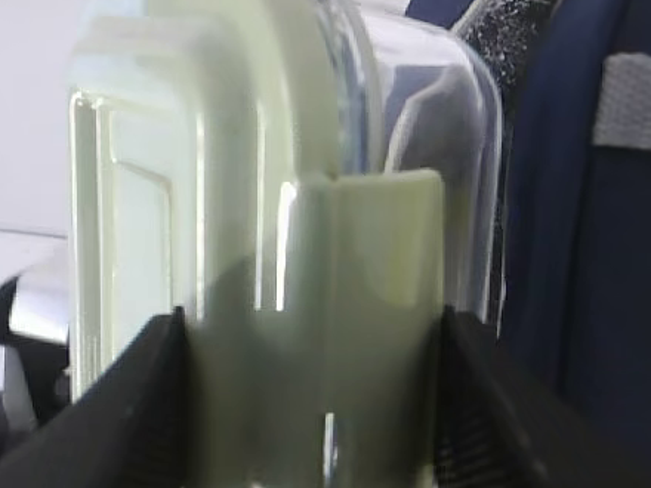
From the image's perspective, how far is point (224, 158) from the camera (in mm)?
100

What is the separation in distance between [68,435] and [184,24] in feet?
0.204

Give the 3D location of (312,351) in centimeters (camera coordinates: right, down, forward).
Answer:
(-0.2, 1.4, 9.8)

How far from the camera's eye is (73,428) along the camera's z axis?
83 mm

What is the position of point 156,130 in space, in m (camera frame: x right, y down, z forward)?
(-0.028, -0.019, 0.118)

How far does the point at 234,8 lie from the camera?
102 millimetres

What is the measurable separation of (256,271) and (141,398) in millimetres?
22

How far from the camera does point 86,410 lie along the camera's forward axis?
87 mm

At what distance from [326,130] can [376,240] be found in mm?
16

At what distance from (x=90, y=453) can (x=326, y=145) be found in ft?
0.152

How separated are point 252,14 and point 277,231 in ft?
0.101

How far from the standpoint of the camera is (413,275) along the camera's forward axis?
0.338ft

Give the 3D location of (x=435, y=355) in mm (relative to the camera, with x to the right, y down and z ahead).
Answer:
(16, 17, 110)

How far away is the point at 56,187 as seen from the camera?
83.4 centimetres

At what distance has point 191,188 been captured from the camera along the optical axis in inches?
4.08

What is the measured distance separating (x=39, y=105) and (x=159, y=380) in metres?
0.800

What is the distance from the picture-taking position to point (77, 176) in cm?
15.3

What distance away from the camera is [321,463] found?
0.101 metres
